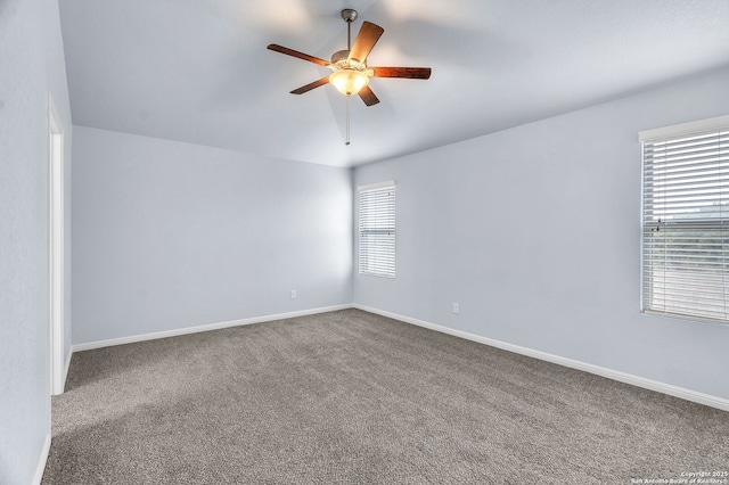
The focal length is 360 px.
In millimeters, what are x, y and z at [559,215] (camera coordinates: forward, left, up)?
(3461, -1896, 260)

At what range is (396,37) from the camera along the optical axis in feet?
9.76

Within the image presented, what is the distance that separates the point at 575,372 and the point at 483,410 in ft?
4.16

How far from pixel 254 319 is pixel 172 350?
1274 mm

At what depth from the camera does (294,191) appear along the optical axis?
211 inches

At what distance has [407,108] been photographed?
3971 mm

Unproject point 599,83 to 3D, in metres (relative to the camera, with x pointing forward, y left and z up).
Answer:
(2.90, -1.92, 1.29)

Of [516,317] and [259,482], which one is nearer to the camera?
[259,482]

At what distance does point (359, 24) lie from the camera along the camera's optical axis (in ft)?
9.85

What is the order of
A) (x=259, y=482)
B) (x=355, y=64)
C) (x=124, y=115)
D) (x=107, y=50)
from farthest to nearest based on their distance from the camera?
1. (x=124, y=115)
2. (x=107, y=50)
3. (x=355, y=64)
4. (x=259, y=482)

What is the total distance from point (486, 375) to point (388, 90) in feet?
9.76

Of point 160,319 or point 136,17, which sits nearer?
point 136,17

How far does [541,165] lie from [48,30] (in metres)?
3.96

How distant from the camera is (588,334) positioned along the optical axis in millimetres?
3256

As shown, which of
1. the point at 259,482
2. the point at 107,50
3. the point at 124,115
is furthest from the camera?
the point at 124,115

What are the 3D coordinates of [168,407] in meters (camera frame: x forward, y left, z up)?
(2.57, 1.42, -1.19)

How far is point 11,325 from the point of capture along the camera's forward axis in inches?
52.7

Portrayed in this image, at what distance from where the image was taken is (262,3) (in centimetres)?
273

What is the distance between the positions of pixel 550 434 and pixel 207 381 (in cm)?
260

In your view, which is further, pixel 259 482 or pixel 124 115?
pixel 124 115

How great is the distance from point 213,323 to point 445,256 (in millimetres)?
3148

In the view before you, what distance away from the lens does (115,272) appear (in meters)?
4.01

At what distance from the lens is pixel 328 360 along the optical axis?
3527 millimetres
